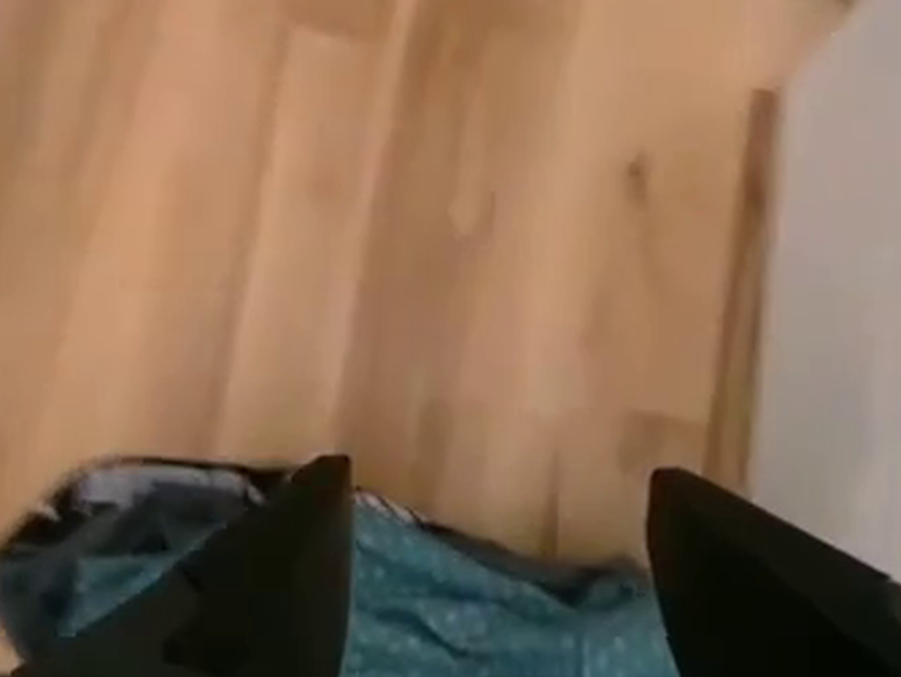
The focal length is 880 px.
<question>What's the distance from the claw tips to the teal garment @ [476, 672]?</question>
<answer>21.7 cm</answer>
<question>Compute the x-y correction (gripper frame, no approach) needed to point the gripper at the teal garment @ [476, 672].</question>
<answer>0.7 cm right; 15.7 cm down</answer>
